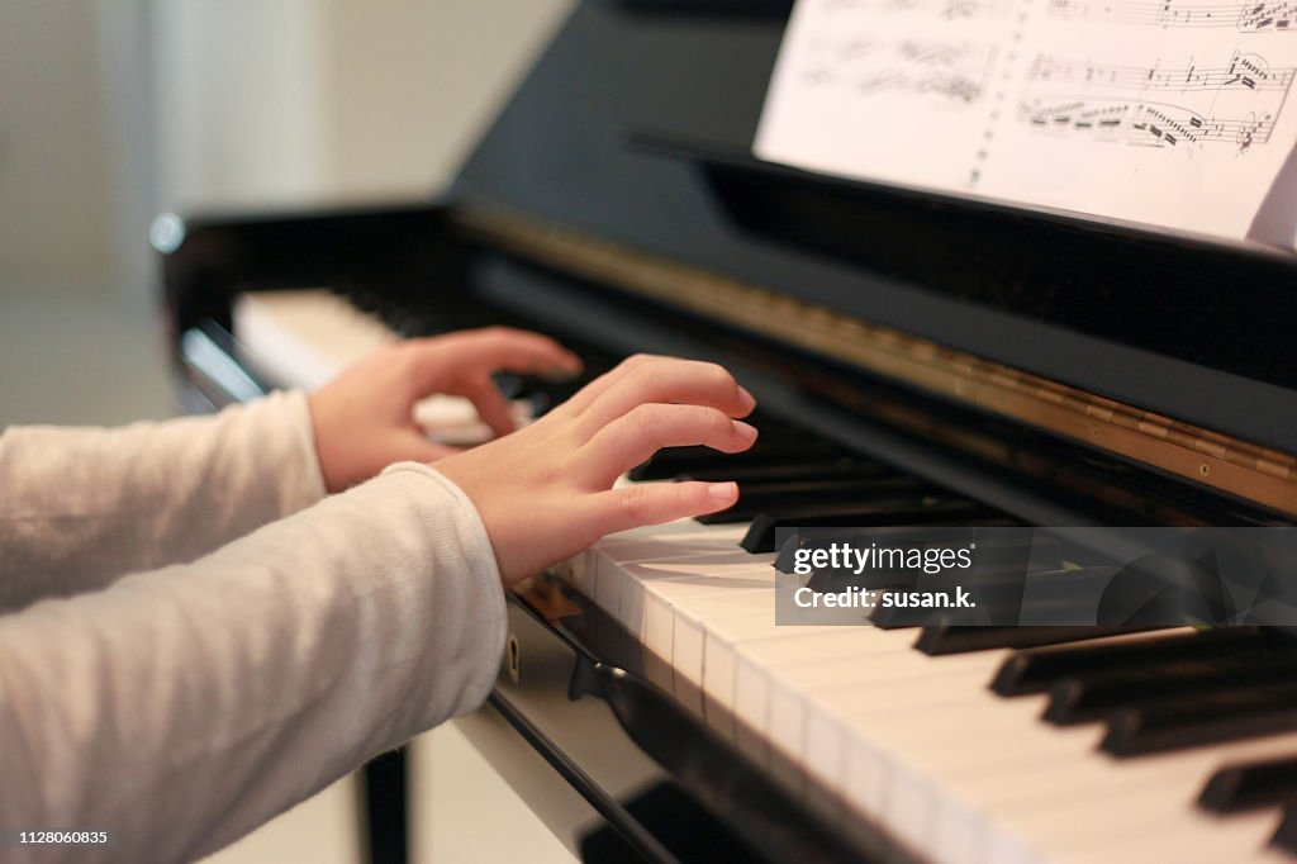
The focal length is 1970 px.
Input: For this image, determine the depth of the spot at pixel (x=22, y=578). Answer in centimeters.
Output: 81
Input: How far is the black piano key located at (x=1113, y=658) to the spot at pixel (x=1111, y=597) in centimeters?
Output: 5
Input: The black piano key located at (x=1113, y=658) — depth in centimeters?
Output: 62
